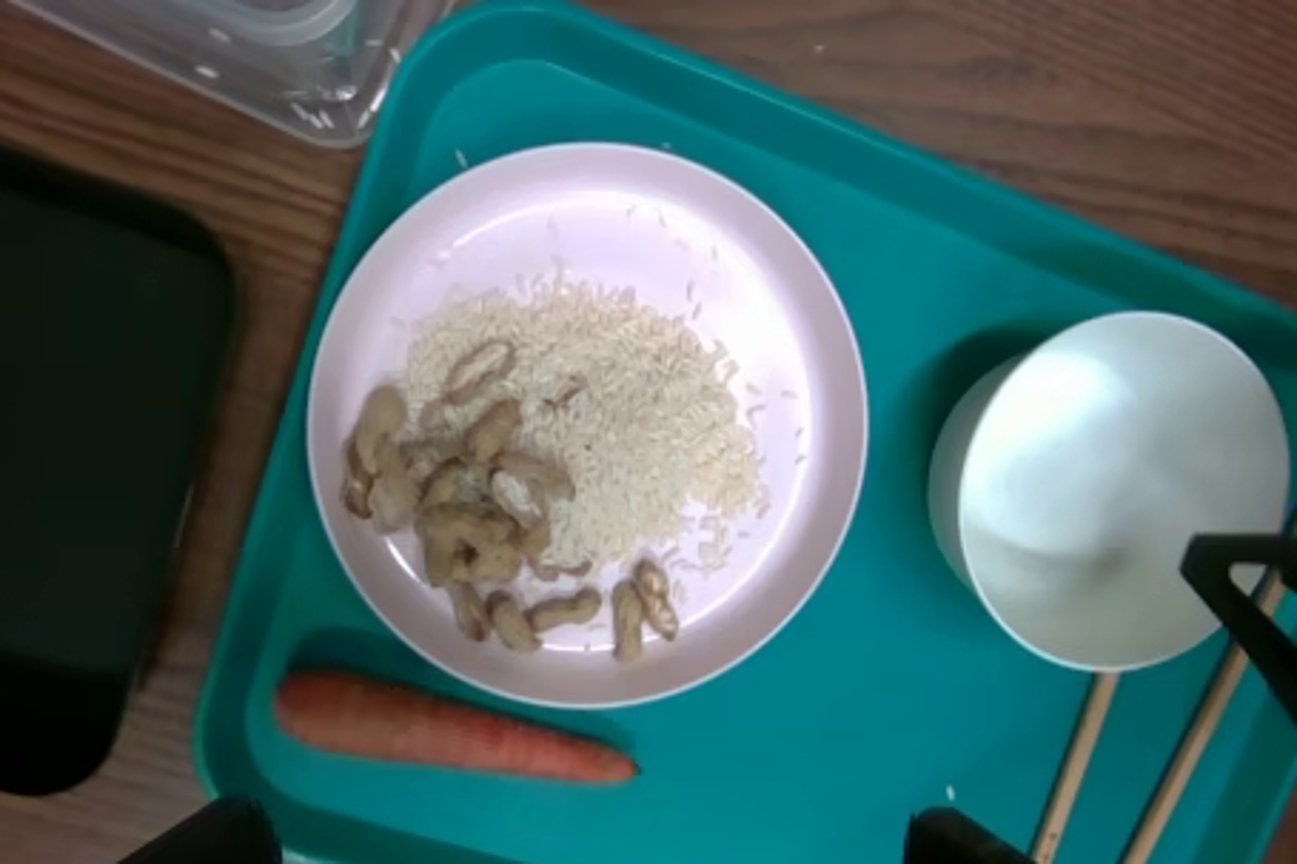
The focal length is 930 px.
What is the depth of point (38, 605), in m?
0.312
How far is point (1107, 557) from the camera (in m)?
0.351
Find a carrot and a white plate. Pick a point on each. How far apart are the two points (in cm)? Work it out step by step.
Carrot: pixel (352, 714), depth ≈ 30.6 cm
White plate: pixel (611, 215), depth ≈ 30.8 cm
Difference in the image plane ≈ 18.6 cm
Depth difference = 30.8 - 30.6 = 0.2 cm
Distance = √(difference in the image plane² + depth difference²) = √(18.6² + 0.2²) = 18.6 cm
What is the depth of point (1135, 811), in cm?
37.6
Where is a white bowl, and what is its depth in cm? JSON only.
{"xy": [1113, 440], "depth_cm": 34.5}
